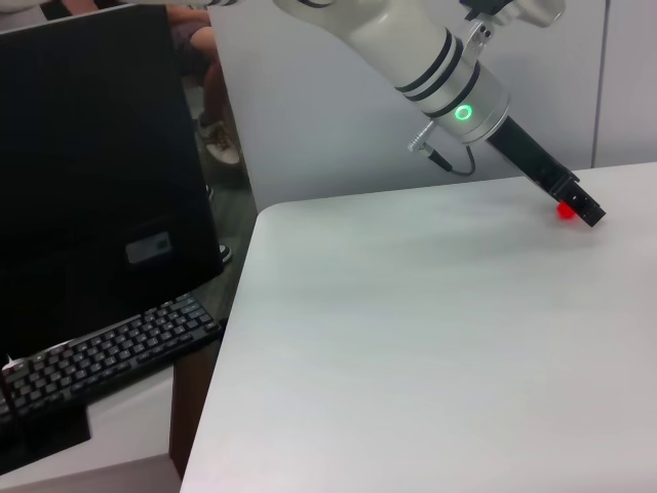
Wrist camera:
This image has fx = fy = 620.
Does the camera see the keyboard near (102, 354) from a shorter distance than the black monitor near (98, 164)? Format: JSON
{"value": false}
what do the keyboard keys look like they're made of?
They look like plastic.
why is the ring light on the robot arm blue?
It isn't blue, the ring light on the arm is green.
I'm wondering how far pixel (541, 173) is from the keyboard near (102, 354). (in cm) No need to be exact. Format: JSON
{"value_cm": 59}
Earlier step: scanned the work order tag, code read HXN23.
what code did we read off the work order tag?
The work order tag code was HXN23.
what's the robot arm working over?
a plain white tabletop
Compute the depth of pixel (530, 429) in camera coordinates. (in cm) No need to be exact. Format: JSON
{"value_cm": 41}
